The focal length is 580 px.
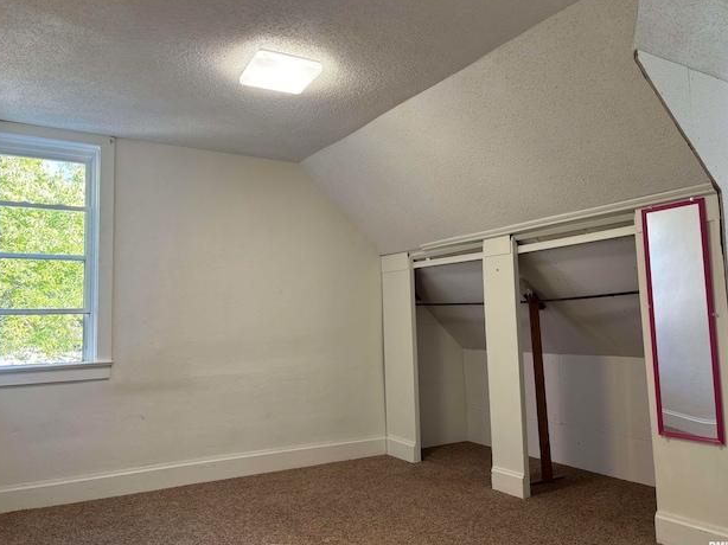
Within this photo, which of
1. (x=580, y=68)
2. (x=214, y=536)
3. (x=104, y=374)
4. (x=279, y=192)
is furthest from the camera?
(x=279, y=192)

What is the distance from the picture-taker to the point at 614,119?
2798 mm

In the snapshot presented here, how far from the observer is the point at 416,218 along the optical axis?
4.43m

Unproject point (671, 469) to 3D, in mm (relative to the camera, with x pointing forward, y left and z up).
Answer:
(2936, -1561, -1002)

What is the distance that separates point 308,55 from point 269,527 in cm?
262

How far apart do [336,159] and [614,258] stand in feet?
7.09

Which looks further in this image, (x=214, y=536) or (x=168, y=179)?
(x=168, y=179)

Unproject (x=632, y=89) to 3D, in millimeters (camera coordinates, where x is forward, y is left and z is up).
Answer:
(2636, -1226, 837)

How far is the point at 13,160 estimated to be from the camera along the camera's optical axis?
13.0ft

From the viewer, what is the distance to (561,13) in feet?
8.35

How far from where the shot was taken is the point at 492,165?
3520 millimetres

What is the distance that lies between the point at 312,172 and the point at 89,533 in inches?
119

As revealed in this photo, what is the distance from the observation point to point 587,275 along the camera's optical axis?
12.4 feet

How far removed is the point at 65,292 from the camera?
4.04m

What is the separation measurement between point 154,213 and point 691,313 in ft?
11.6

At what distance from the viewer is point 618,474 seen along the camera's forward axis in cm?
411

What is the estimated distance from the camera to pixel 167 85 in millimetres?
3278

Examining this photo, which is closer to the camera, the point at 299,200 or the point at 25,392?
the point at 25,392

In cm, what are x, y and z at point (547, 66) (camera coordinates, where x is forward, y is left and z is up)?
(280, -89, 100)

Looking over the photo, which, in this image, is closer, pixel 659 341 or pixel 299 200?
pixel 659 341

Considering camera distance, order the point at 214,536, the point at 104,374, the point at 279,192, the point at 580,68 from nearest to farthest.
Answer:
the point at 580,68, the point at 214,536, the point at 104,374, the point at 279,192

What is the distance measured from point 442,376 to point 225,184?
2.61 meters

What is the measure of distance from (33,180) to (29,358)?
3.99 ft
